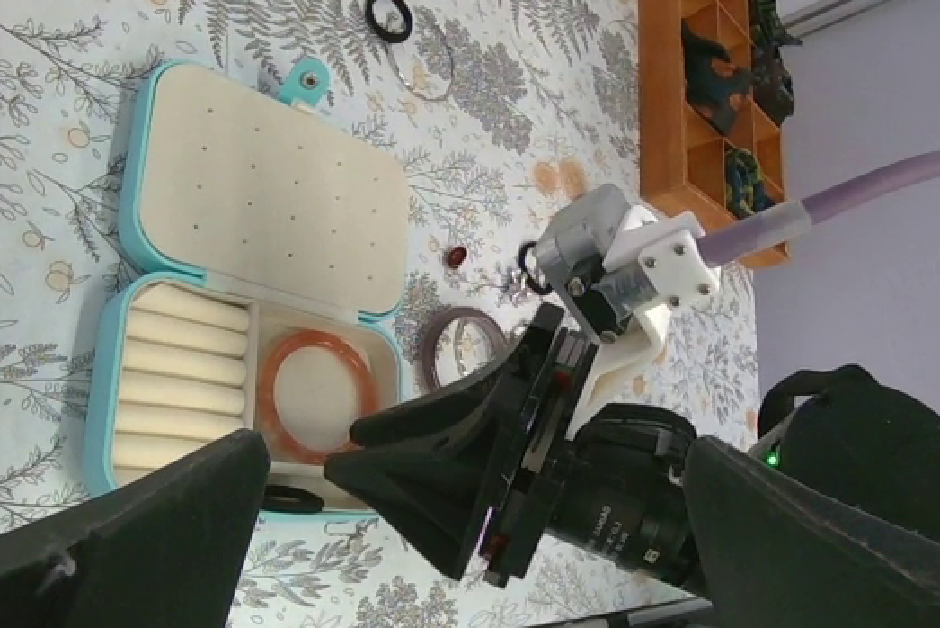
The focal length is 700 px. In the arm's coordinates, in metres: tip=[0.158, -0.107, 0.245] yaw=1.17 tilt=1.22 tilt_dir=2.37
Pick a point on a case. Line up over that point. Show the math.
Case: pixel (266, 218)
Spot straight below the gripper: (97, 472)
Gap right in the image ~ 0.060 m
Gap up in the image ~ 0.131 m
Image right, in the arm's axes = (cos(yaw), sin(yaw)) = (cos(1.17), sin(1.17)) = (0.390, 0.921)
Image up, in the arm's axes = (-sin(yaw), cos(yaw)) = (-0.921, 0.390)
Move = gap right * image right + gap up * image up = 0.060 * (0.390, 0.921) + 0.131 * (-0.921, 0.390) = (-0.097, 0.106) m
Target = tip + move = (0.158, -0.107) + (-0.097, 0.106) = (0.061, -0.001) m
Distance to move = sqrt((-0.097)**2 + 0.106**2) = 0.144 m
Already lined up (within 0.02 m)? 0.144 >= 0.02, so no
